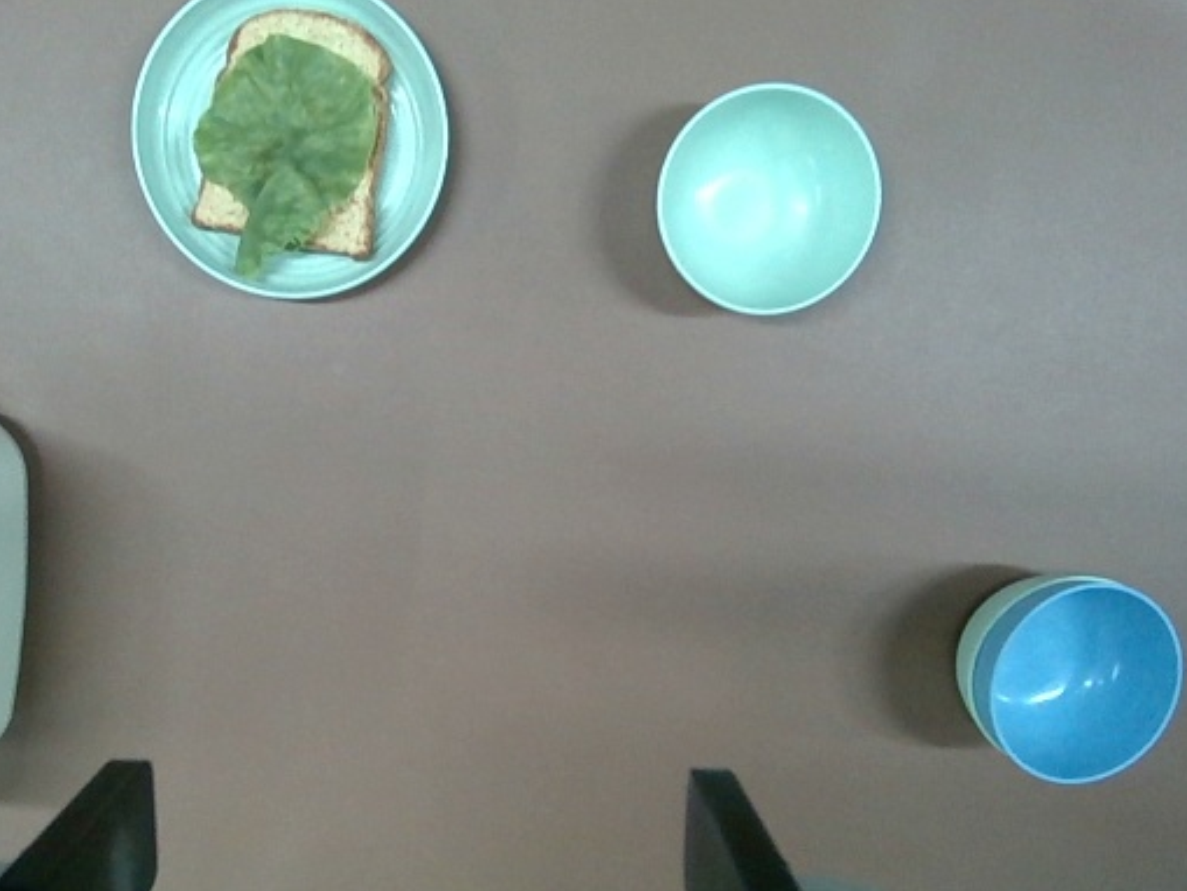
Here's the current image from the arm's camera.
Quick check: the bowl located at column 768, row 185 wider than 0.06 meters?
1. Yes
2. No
1. Yes
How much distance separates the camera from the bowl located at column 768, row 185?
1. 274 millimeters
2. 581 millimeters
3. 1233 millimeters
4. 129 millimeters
2. 581 millimeters
